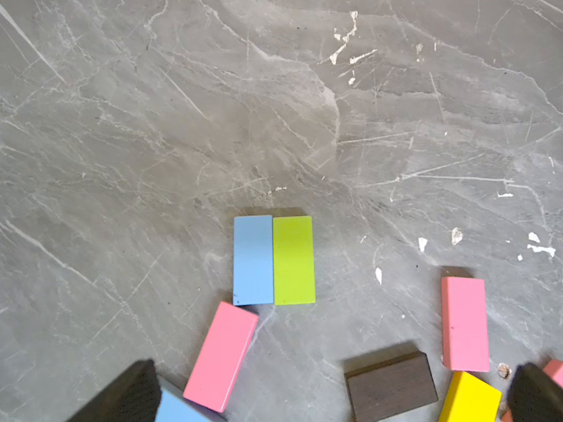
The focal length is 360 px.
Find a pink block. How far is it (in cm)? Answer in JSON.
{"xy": [214, 375], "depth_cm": 24.3}
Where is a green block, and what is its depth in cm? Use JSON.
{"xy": [293, 229], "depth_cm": 27.5}
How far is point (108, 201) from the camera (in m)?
0.286
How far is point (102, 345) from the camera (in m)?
0.257
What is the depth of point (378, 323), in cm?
27.6
